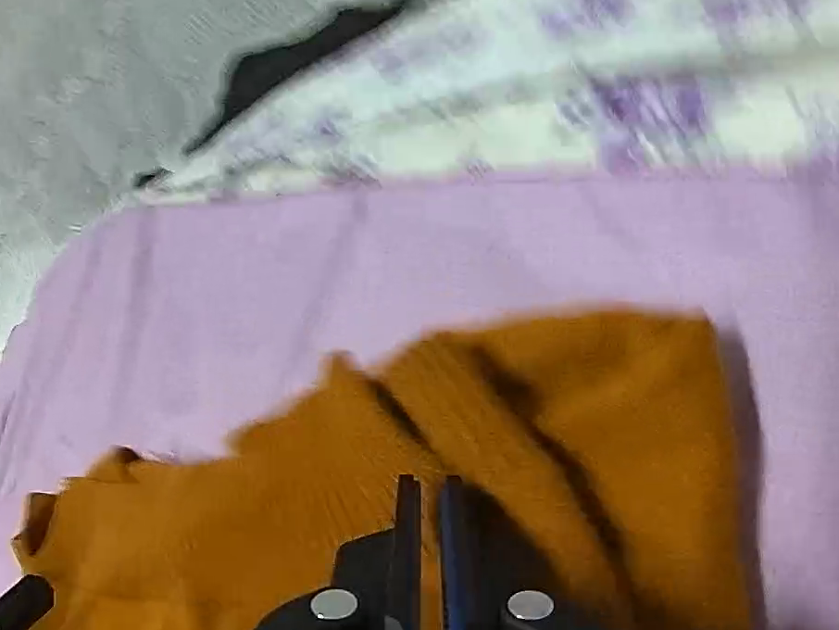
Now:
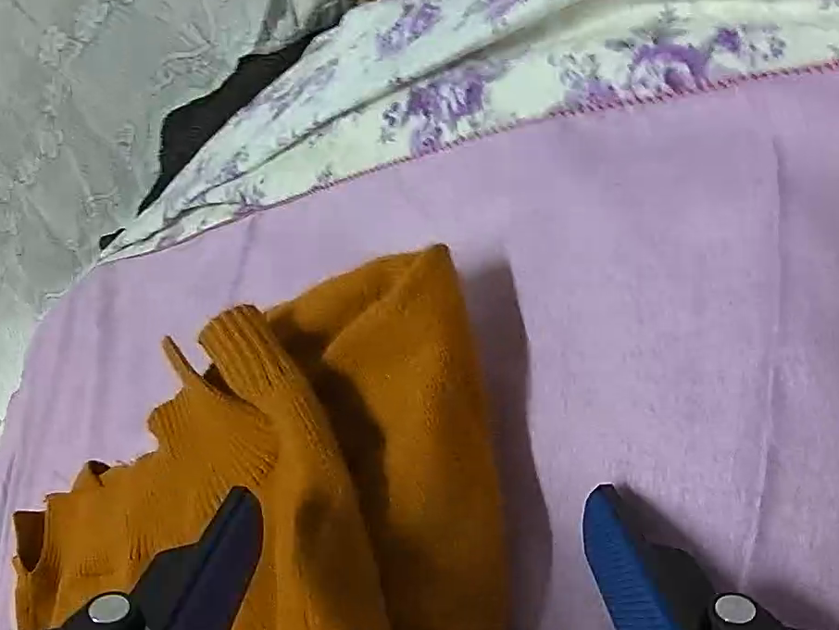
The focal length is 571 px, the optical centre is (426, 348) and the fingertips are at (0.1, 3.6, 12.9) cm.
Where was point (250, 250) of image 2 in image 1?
[355, 231]
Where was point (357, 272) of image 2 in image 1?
[584, 322]
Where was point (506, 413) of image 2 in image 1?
[748, 521]
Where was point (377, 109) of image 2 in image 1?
[547, 101]
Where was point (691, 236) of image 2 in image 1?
out of view
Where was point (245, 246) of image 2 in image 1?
[348, 225]
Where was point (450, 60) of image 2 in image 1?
[657, 68]
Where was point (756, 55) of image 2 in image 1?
out of view
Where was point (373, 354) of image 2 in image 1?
[613, 440]
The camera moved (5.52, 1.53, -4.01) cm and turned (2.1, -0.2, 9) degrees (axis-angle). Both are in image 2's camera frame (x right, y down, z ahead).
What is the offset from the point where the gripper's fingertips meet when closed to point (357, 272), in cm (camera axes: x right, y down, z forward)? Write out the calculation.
Match in image 1: (584, 322)
Lens distortion: small
Corrected for the turn = (584, 322) rotated by (-2.1, 0.2, -9) degrees = (581, 318)
Parallax in x = 581 − 357 = 224 px
Pixels from centre = 581 − 426 = 155 px
Depth = (focal length × move right − pixels from centre × move ahead) / parallax = (571 × 5.52 − 155 × (-4.01)) / 224 = (3151.92 − (-621.55)) / 224 = 3773.47 / 224 = 16.8 cm
Right of the camera = (x − centre x) × depth / focal length = (357 − 426) × 16.8 / 571 = -2.0 cm
Down from the camera = (y − centre y) × depth / focal length = (272 − 348) × 16.8 / 571 = -2.2 cm
From the fingertips = (right, down, depth) − fingertips = (-2.0, -2.2, 16.8) − (0.1, 3.6, 12.9) = (-2.1, -5.8, 3.9) cm
Between the fingers? no
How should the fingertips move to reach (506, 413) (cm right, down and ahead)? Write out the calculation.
Match in image 1: (748, 521)
Lens distortion: too large to triangulate
Depth by eye ≈ 14.2 cm
Right of the camera = (x − centre x) × depth / focal length = (506 − 426) × 14.2 / 571 = 2.0 cm
Down from the camera = (y − centre y) × depth / focal length = (413 − 348) × 14.2 / 571 = 1.6 cm
From the fingertips = (right, down, depth) − fingertips = (2.0, 1.6, 14.2) − (0.1, 3.6, 12.9) = (1.9, -2.0, 1.3) cm
Between the fingers? no
